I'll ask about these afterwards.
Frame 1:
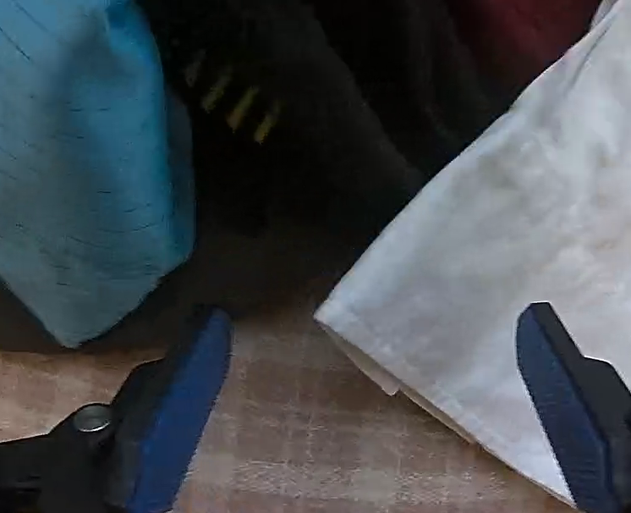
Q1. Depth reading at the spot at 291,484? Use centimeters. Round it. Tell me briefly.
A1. Looks like 15 cm.

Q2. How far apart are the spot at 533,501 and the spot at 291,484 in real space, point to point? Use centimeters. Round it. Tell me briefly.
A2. roughly 8 cm

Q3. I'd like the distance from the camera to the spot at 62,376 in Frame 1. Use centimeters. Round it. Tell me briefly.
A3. 16 cm or so.

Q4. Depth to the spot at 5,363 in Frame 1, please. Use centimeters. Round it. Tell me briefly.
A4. Maybe 16 cm.

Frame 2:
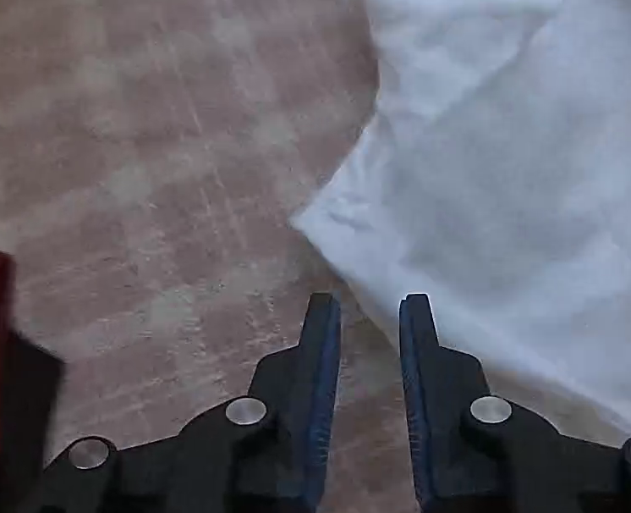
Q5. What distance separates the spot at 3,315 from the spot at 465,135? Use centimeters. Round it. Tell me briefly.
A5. I get 15 cm.

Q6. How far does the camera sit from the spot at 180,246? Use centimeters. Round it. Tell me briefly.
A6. Depth: 15 cm.

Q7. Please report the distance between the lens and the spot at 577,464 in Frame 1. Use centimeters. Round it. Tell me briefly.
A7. Roughly 7 cm.

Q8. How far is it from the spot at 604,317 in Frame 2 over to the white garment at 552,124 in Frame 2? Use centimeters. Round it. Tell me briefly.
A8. I'd say 6 cm.

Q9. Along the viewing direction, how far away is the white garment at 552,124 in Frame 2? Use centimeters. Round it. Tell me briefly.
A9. It's 15 cm away.

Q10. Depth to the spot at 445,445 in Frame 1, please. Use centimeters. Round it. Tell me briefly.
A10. Looks like 16 cm.

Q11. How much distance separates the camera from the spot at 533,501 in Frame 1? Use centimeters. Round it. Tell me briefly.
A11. Roughly 15 cm.

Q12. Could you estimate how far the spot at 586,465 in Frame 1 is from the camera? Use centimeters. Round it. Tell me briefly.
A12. Roughly 7 cm.

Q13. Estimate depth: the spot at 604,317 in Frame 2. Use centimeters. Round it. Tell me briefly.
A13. Somewhere near 15 cm.

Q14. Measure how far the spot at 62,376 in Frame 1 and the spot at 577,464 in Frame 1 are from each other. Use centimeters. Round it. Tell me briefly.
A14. ~15 cm

